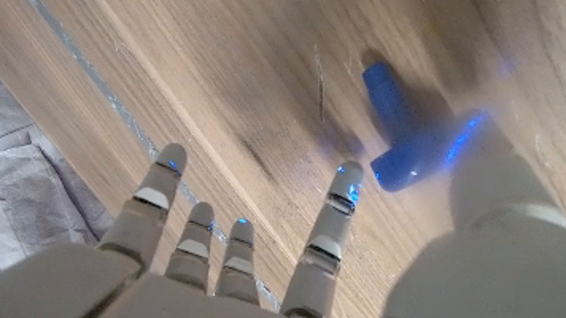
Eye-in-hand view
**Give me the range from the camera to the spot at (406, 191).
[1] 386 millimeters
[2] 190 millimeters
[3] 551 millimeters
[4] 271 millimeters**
2

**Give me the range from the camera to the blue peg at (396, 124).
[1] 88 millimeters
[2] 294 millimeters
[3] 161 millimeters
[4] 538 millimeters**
3

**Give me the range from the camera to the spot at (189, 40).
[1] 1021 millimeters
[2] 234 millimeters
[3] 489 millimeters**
2

